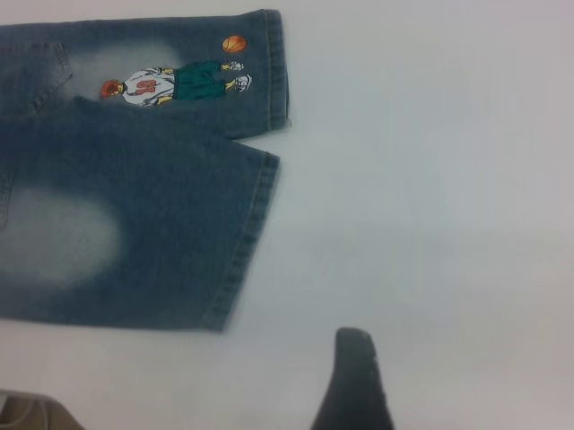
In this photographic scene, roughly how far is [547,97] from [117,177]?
42.8 cm

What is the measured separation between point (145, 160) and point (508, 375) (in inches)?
14.76

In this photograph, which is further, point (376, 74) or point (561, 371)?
point (376, 74)

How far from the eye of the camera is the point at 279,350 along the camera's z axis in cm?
42.2

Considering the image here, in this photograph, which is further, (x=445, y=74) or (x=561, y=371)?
(x=445, y=74)

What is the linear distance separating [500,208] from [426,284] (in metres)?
0.10

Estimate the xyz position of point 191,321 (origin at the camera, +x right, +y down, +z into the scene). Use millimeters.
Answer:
(-74, 82, 444)

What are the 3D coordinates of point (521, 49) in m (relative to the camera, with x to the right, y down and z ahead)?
(0.250, -0.179, 0.576)

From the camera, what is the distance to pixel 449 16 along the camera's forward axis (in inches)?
24.34

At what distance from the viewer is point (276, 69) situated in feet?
1.98

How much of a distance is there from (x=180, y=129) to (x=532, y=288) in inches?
14.03

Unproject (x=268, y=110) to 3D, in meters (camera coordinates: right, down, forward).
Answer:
(-0.014, -0.114, 0.566)

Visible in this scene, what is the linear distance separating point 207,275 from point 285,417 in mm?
136

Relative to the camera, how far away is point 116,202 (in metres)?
0.52

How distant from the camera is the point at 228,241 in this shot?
1.588ft

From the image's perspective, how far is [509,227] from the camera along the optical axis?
0.46 metres

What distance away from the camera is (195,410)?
1.326 ft

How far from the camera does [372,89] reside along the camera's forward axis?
57.0 centimetres

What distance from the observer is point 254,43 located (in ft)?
2.06

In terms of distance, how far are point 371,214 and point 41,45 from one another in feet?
1.54
